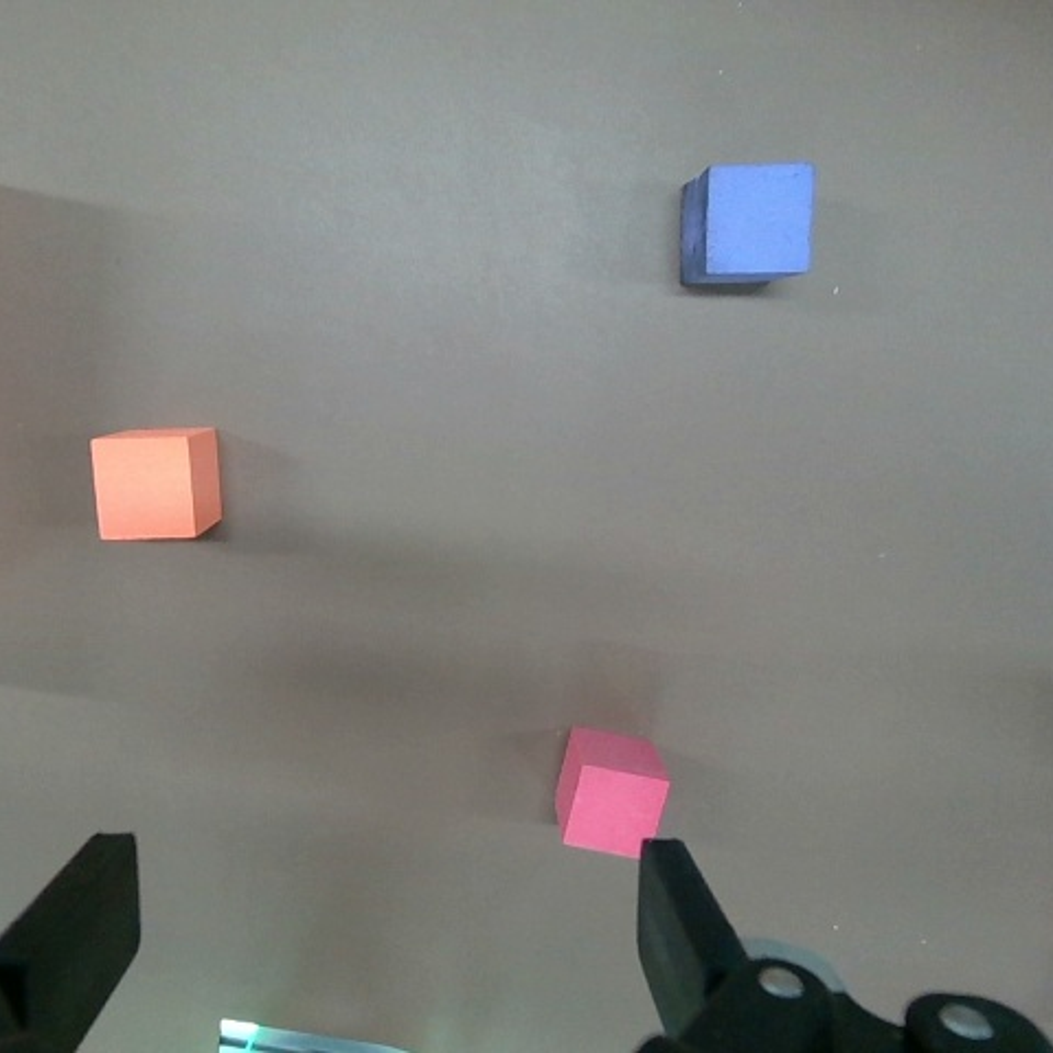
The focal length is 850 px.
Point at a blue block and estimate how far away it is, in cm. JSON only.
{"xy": [749, 213], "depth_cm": 47.2}
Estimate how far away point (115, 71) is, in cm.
51.9
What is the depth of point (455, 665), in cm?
59.5
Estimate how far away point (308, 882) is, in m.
0.632
